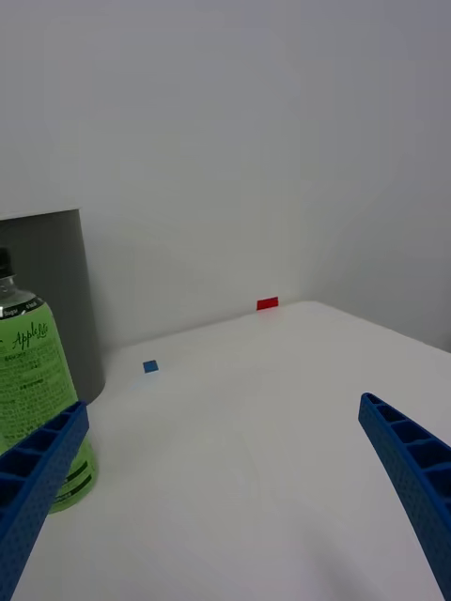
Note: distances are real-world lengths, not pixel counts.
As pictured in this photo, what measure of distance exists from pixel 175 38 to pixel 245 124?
0.495 ft

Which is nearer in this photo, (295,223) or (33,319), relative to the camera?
(33,319)

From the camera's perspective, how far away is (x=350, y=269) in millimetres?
732

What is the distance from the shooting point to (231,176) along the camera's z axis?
23.37 inches

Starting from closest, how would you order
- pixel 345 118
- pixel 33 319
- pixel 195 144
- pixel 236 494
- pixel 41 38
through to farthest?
pixel 33 319, pixel 236 494, pixel 41 38, pixel 195 144, pixel 345 118

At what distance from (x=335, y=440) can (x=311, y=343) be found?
8.34 inches

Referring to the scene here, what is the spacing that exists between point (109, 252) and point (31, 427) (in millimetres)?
341

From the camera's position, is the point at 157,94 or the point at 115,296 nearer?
the point at 157,94

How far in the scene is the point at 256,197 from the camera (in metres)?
0.619

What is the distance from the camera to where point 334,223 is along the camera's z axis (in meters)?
0.687

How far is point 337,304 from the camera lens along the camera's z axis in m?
0.746

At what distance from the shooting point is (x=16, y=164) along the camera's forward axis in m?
0.484

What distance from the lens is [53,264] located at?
380mm

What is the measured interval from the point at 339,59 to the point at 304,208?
0.244 meters

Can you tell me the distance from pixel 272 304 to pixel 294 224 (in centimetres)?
15.1

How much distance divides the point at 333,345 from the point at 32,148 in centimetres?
48.5

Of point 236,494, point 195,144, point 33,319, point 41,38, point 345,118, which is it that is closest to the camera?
point 33,319

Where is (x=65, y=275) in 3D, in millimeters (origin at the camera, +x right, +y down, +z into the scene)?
(-172, -28, 397)

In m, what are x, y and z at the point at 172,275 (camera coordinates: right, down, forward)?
(-0.085, -0.042, 0.607)

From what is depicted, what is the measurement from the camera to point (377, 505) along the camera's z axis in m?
0.258

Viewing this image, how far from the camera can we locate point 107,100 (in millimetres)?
501

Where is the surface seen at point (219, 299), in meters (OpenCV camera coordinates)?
(-0.009, -0.004, 0.650)

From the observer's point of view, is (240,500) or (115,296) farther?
(115,296)
